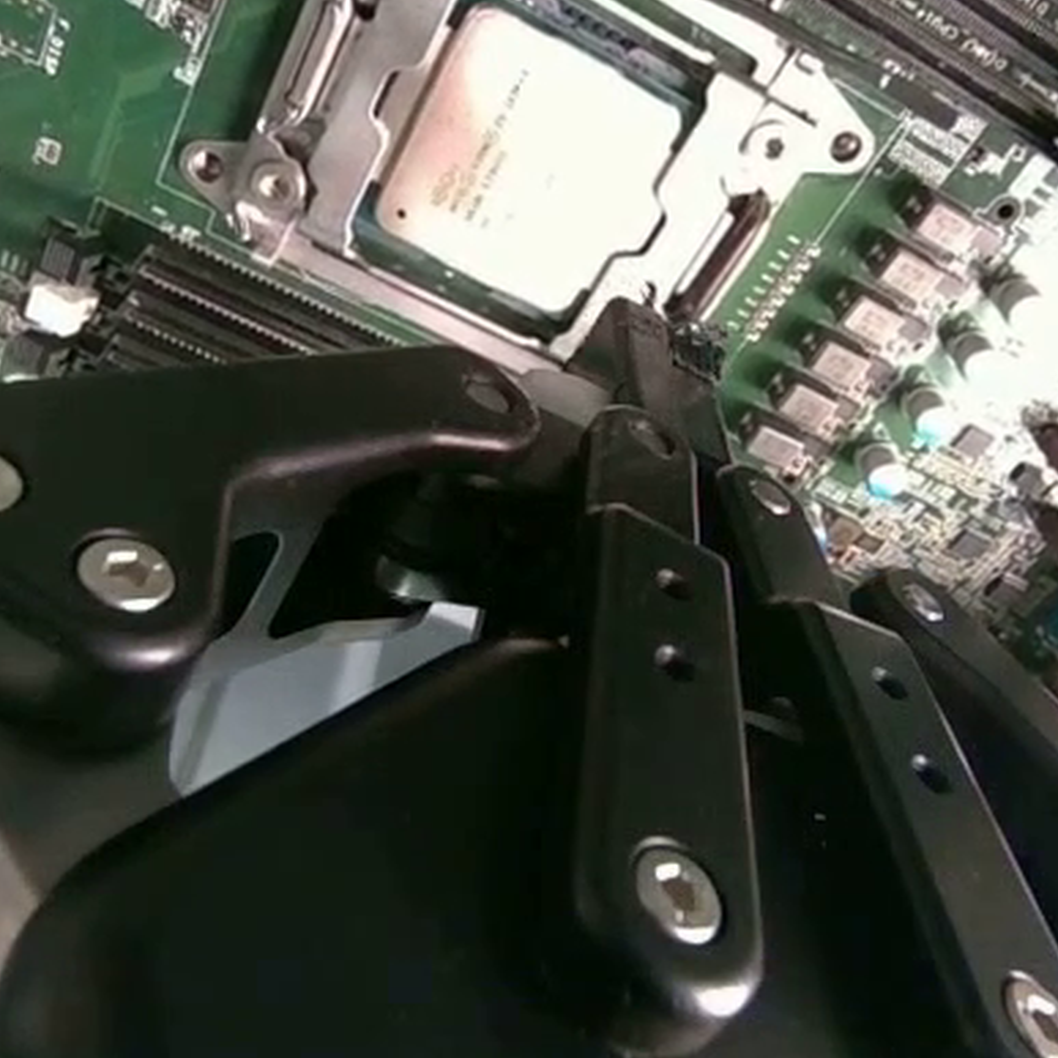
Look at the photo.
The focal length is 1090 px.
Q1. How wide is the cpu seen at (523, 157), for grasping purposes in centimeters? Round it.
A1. Roughly 4 centimeters.

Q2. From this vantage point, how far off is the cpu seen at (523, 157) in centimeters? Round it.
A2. The cpu seen at (523, 157) sits about 18 centimeters away.

